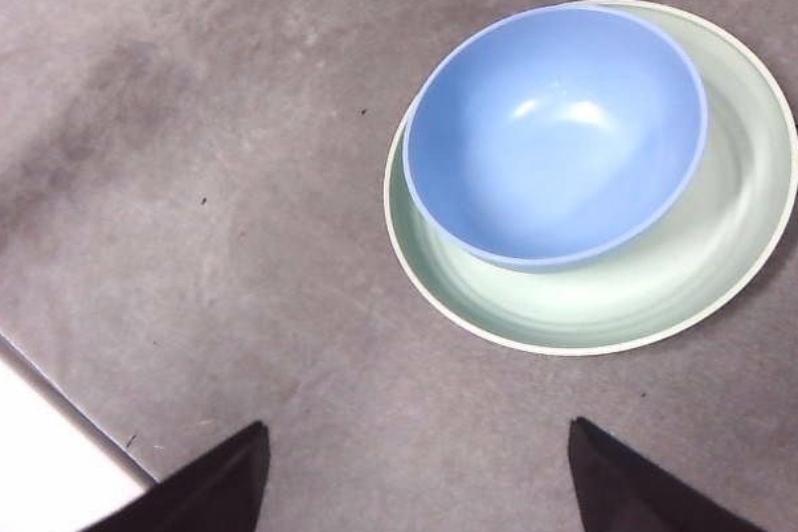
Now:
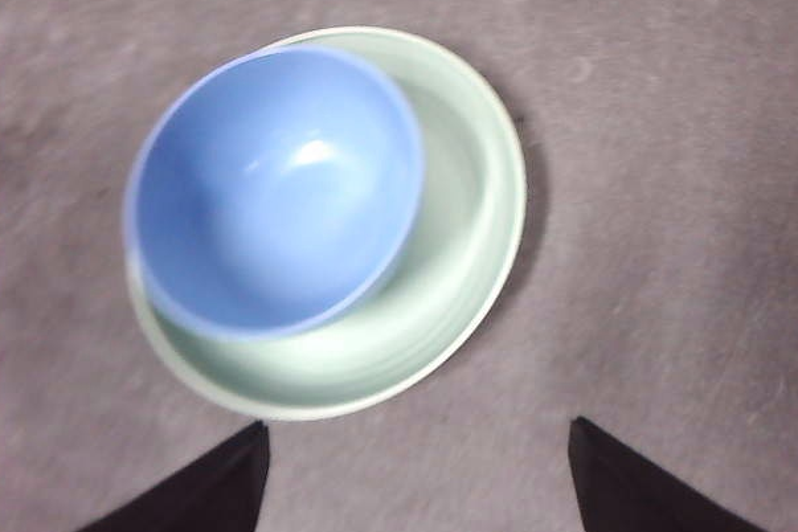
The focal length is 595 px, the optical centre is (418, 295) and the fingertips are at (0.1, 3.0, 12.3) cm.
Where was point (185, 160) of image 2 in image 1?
[458, 94]
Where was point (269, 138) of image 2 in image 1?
[538, 90]
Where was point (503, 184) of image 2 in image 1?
[767, 185]
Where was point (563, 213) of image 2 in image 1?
out of view
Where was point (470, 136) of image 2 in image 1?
[740, 130]
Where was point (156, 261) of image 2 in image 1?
[418, 171]
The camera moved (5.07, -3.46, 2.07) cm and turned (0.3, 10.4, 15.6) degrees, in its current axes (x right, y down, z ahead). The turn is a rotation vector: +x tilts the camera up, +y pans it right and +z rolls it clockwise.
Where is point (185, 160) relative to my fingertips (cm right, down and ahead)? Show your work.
Match in image 1: (458, 94)
Lens distortion: small
Without the rotation = (458, 94) rotated by (-0.3, -10.4, -15.6) degrees = (295, 106)
Disparity in x = 295 - 185 = 110 px
Pixels from centre = 295 - 418 = -123 px
Depth = (focal length × move right - pixels from centre × move ahead) / disparity = (595 × 5.07 - (-123) × 2.07) / 110 = (3016.65 - (-254.61)) / 110 = 3271.26 / 110 = 29.7 cm
Right of the camera ≈ -11.5 cm
Down from the camera ≈ -6.7 cm
Offset = (right, down, depth) - fingertips = (-11.5, -6.7, 29.7) - (0.1, 3.0, 12.3) = (-11.6, -9.7, 17.4) cm
Between the fingers? no
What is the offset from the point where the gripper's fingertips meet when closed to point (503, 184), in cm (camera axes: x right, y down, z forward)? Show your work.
Match in image 1: (767, 185)
Lens distortion: small
Without the rotation = (767, 185) rotated by (-0.3, -10.4, -15.6) degrees = (598, 128)
Disparity in x = 598 - 503 = 95 px
Pixels from centre = 598 - 418 = 180 px
Depth = (focal length × move right - pixels from centre × move ahead) / disparity = (595 × 5.07 - 180 × 2.07) / 95 = (3016.65 - 372.6) / 95 = 2644.05 / 95 = 27.8 cm
Right of the camera = (x - centre x) × depth / focal length = (503 - 418) × 27.8 / 595 = 4.0 cm
Down from the camera = (y - centre y) × depth / focal length = (184 - 295) × 27.8 / 595 = -5.2 cm
Offset = (right, down, depth) - fingertips = (4.0, -5.2, 27.8) - (0.1, 3.0, 12.3) = (3.9, -8.2, 15.5) cm
Between the fingers? no
